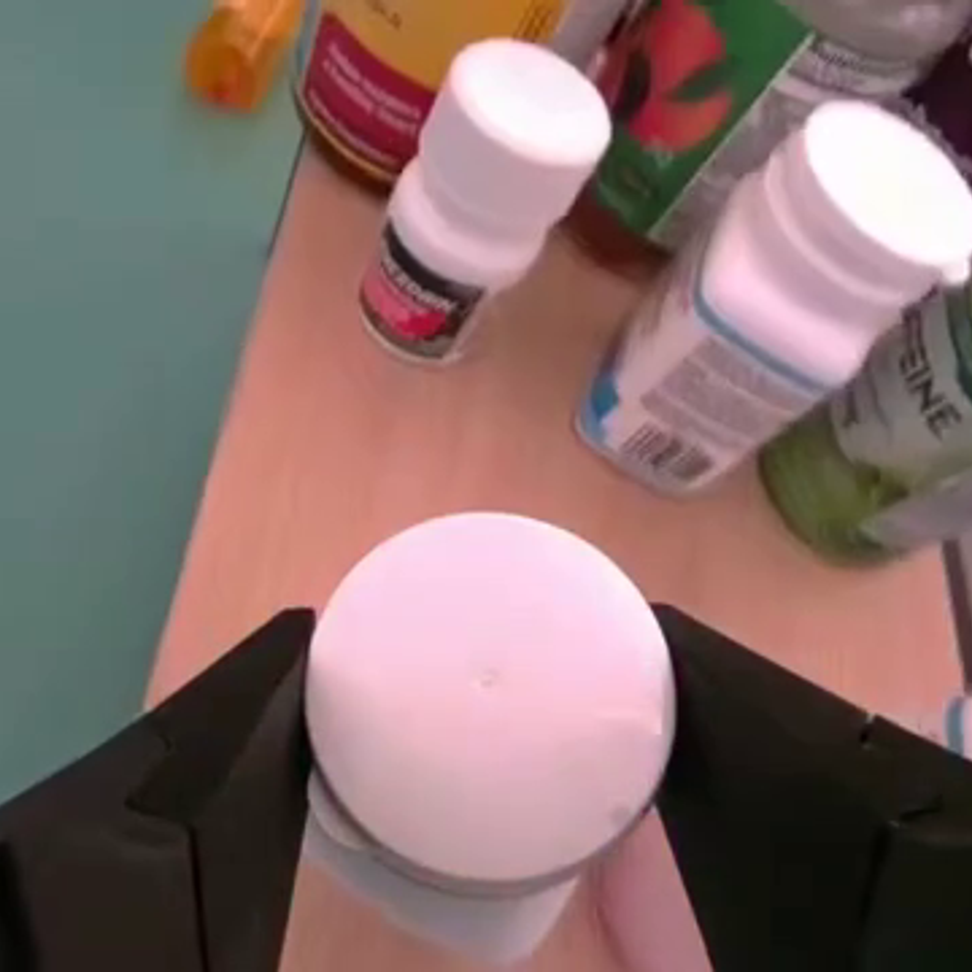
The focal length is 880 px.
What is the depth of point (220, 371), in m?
0.374
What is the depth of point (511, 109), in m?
0.167
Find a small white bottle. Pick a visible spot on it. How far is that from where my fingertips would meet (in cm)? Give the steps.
Where the fingertips would meet: at (468, 641), depth: about 10.9 cm
Small white bottle: at (517, 130), depth: about 16.5 cm
Ahead = object depth - fingertip depth = 16.5 - 10.9 = 5.6 cm
Right of the fingertips: about 1.5 cm
Down from the fingertips: about -8.7 cm
Straight-line distance = sqrt(ahead^2 + right^2 + down^2) = sqrt(5.6^2 + 1.5^2 + (-8.7)^2) = 10.5 cm
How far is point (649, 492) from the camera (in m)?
0.221
